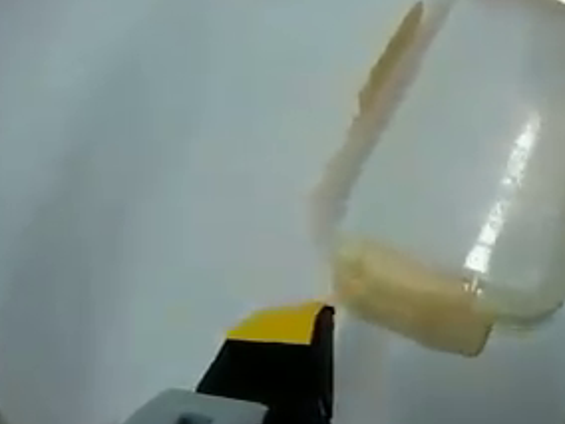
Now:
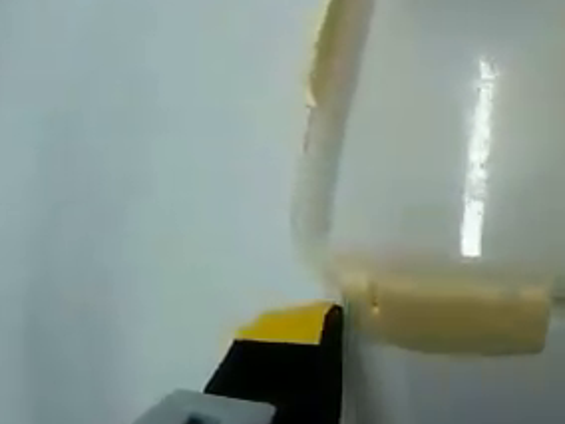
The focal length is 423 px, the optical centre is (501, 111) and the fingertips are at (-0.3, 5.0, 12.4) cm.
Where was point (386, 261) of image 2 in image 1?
[382, 247]
